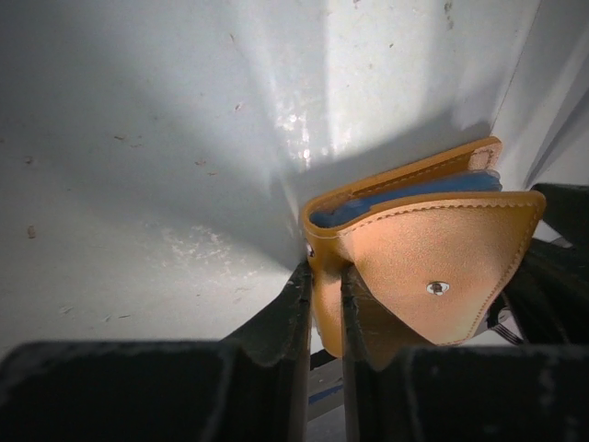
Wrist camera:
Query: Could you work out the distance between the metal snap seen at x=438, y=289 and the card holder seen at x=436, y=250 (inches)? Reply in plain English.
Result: The distance of the metal snap seen at x=438, y=289 from the card holder seen at x=436, y=250 is about 1 in.
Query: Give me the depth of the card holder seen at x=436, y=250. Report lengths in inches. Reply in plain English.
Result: The photo places the card holder seen at x=436, y=250 at a depth of 5 in.
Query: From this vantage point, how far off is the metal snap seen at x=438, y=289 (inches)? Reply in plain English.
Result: Looking through the camera, the metal snap seen at x=438, y=289 is about 6 in away.
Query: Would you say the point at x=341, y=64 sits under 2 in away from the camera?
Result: No
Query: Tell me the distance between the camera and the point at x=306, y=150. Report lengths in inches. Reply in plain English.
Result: The z-distance from the camera to the point at x=306, y=150 is 4 in.
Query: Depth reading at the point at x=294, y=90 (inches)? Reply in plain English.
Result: Looking through the camera, the point at x=294, y=90 is about 4 in away.
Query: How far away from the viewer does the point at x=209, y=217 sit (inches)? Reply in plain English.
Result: Measured from the camera, the point at x=209, y=217 is 4 in away.
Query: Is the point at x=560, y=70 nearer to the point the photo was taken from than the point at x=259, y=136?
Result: No
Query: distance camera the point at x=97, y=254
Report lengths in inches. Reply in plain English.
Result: From where the picture was taken, the point at x=97, y=254 is about 4 in away.
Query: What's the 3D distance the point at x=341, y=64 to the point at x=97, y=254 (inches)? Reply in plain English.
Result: The segment joining the point at x=341, y=64 and the point at x=97, y=254 has a length of 3 in.
